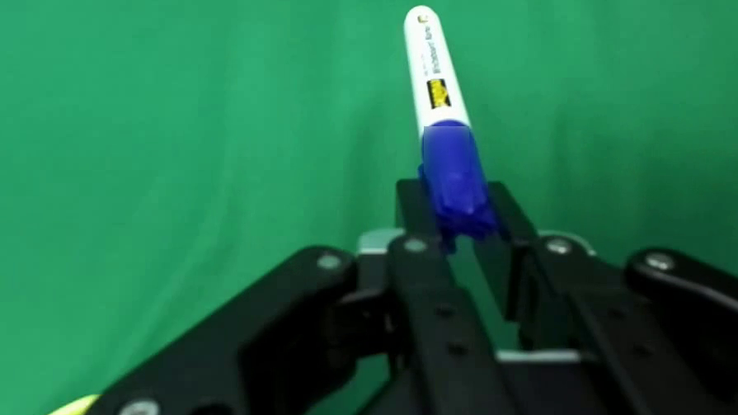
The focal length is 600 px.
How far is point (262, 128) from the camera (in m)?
0.286
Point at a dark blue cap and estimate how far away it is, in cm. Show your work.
Pixel: (451, 169)
Opposite edges: (427, 188), (482, 173)
Apparent size = sqrt((482 - 427)**2 + (188 - 173)**2) = 57 px
Real size ~ 1.5 cm
Distance = focal length * real size / apparent size = 600 * 1.5 / 57 = 15.8 cm
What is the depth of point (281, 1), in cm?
30.6
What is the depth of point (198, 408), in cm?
8.4
